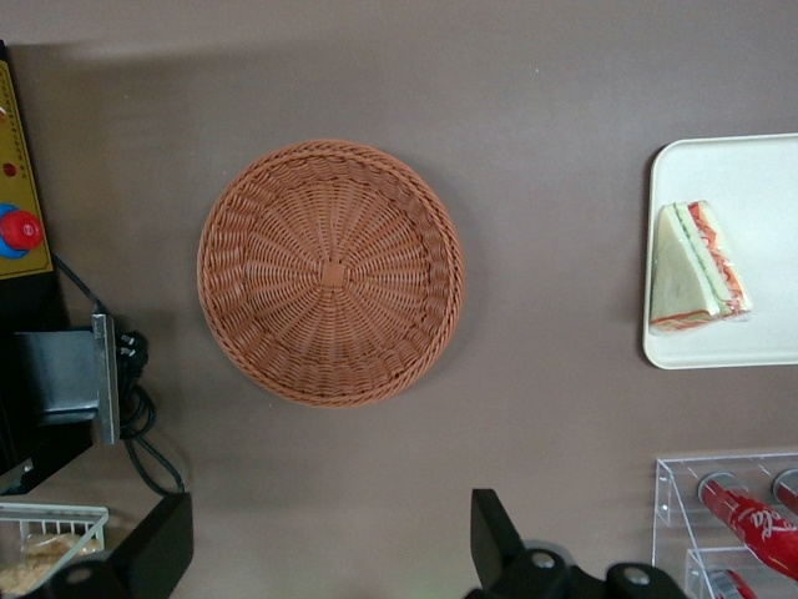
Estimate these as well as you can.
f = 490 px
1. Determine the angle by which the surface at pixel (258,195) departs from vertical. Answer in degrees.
About 43 degrees
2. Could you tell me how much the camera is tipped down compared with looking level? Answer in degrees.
About 80 degrees
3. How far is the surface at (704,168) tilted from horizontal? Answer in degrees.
About 1 degree
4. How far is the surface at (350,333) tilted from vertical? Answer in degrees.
About 89 degrees
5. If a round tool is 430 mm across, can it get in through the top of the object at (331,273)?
No
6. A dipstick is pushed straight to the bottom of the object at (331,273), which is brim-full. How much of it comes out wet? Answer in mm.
About 41 mm
